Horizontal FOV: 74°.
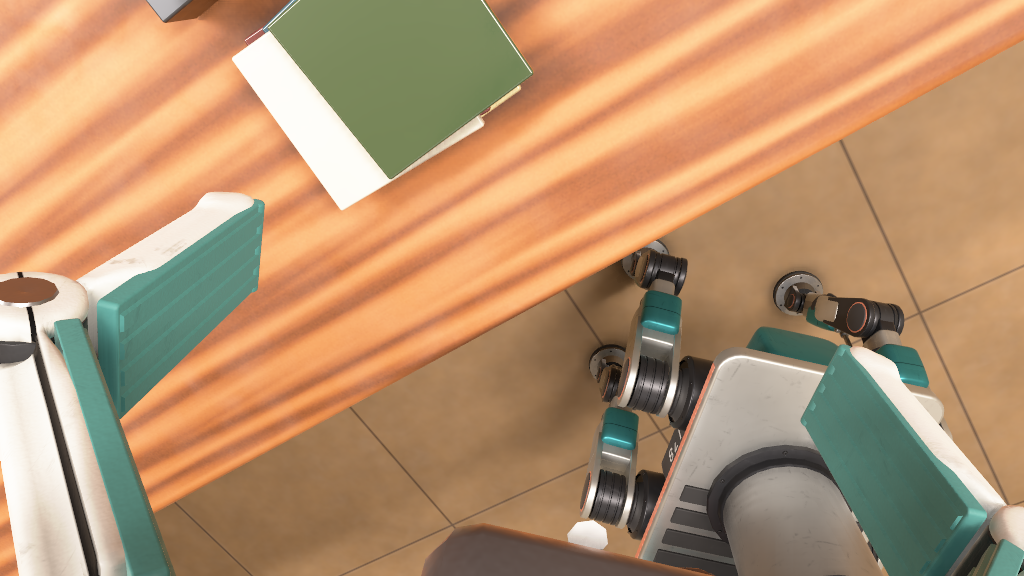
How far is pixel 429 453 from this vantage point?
167.0cm

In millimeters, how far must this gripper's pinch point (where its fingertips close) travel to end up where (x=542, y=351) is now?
1359

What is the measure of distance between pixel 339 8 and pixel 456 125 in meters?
0.11

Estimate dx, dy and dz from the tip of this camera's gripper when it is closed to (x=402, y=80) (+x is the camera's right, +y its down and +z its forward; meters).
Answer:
(-0.083, -0.149, 0.295)

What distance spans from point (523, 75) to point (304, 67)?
15.1 cm

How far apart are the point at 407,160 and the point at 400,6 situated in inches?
4.04

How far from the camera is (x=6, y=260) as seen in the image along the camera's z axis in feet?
1.96

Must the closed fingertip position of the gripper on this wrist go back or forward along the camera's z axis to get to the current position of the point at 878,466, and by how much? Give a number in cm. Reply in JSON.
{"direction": "back", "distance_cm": 2.9}

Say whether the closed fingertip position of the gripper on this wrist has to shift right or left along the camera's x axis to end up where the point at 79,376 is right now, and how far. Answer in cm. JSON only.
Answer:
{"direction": "left", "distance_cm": 6.9}

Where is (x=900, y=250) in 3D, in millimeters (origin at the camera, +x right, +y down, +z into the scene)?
(777, -75, 1365)

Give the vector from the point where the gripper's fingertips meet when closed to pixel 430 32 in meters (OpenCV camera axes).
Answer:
(-0.062, -0.176, 0.280)

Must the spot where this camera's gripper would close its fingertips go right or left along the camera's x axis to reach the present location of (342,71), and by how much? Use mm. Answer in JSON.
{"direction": "left", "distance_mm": 124}

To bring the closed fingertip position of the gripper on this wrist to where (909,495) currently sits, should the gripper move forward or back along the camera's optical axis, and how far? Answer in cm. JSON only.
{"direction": "back", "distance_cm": 4.1}

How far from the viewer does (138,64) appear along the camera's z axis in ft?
1.69

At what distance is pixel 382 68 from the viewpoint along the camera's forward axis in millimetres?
465

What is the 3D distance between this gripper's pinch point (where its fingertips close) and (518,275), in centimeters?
39.6

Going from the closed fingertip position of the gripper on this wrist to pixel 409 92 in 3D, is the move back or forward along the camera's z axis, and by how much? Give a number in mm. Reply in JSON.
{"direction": "forward", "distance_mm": 298}

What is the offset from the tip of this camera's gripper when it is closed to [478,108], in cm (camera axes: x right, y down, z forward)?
(-3.1, -13.1, 29.9)

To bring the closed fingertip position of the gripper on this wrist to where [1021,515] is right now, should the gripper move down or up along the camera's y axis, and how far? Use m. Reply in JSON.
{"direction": "down", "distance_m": 0.033}

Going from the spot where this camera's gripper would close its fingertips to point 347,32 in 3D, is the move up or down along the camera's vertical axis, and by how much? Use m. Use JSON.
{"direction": "up", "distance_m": 0.177}
